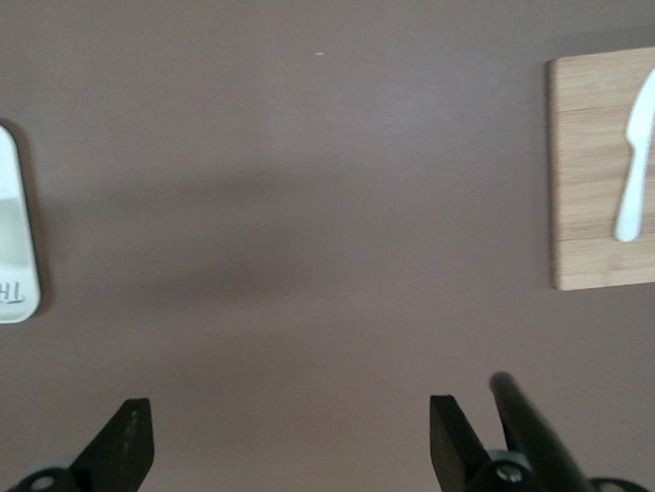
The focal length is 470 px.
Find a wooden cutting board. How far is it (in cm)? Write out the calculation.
Pixel: (593, 88)
Opposite edges: (628, 50), (628, 282)
Size in the image = 282 - 50 = 232 px
Physical size ≈ 23.5 cm
Depth = focal length · physical size / size in the image = 470 · 23.5 / 232 = 47.6 cm
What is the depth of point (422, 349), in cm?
52.6
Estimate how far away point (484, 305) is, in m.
0.516
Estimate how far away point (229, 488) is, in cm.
56.0
